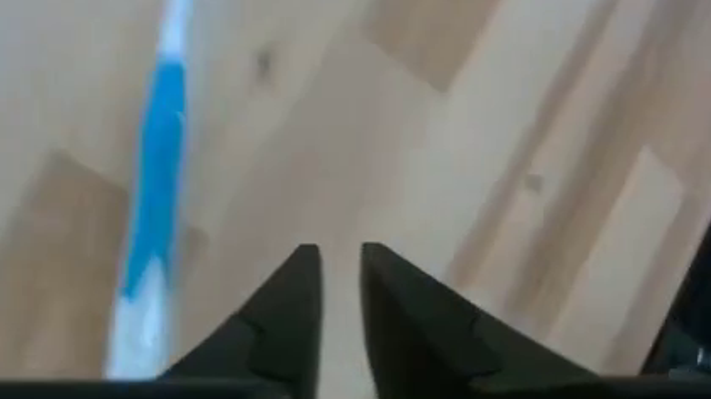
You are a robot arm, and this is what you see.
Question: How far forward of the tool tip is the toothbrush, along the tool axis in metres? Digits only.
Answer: 0.025

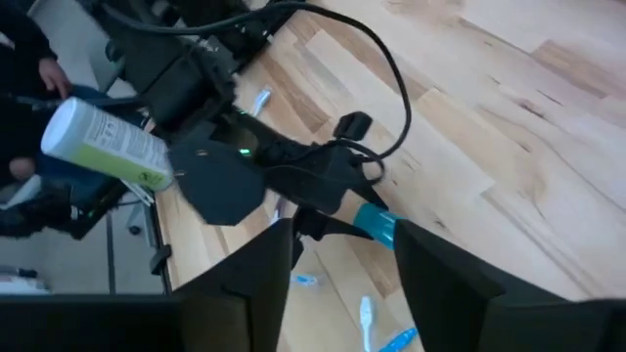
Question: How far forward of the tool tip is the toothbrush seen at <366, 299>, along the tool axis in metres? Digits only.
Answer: 0.190

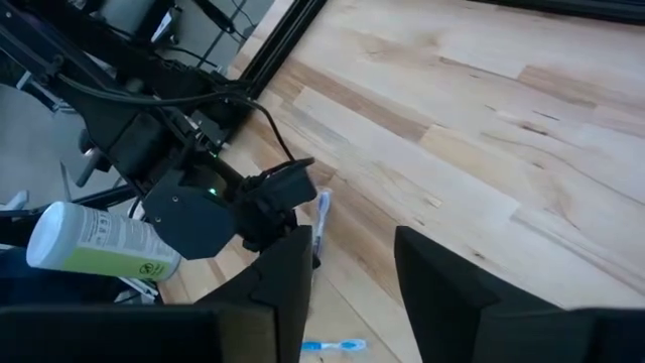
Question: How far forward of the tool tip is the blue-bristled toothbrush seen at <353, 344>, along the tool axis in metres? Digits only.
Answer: 0.200

